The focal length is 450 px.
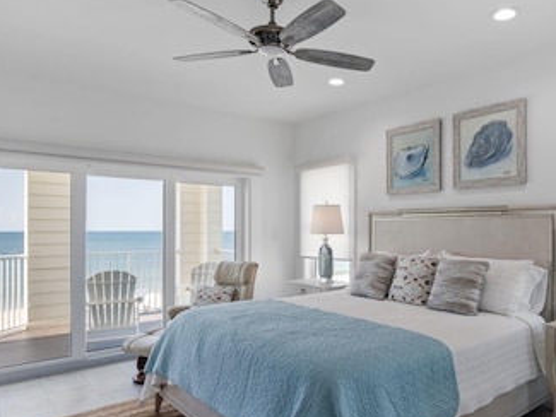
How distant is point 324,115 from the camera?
206 inches

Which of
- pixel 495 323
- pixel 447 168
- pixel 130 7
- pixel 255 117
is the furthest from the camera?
pixel 255 117

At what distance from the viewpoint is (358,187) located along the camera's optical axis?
4.74m

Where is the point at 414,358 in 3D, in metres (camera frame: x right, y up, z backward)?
(0.64, -0.69, -1.94)

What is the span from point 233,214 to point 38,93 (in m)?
2.14

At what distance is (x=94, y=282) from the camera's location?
465 cm

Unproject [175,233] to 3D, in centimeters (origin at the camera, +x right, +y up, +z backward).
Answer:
(-100, -27, -501)

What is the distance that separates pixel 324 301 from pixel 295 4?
6.51ft

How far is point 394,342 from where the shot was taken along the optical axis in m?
2.06

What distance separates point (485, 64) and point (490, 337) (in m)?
2.24

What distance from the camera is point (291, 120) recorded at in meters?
5.58

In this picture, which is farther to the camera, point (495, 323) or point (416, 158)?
point (416, 158)

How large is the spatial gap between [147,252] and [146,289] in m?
0.39

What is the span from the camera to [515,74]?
3218 mm

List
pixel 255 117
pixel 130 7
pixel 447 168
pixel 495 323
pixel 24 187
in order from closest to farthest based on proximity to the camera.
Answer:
pixel 495 323, pixel 130 7, pixel 447 168, pixel 24 187, pixel 255 117

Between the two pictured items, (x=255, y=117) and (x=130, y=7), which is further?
(x=255, y=117)

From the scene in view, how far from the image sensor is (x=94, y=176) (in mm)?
4667

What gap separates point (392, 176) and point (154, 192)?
244cm

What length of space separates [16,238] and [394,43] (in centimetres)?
363

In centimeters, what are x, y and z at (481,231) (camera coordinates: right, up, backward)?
(164, -18, -333)

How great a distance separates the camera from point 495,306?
108 inches

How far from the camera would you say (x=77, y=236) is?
14.9 feet
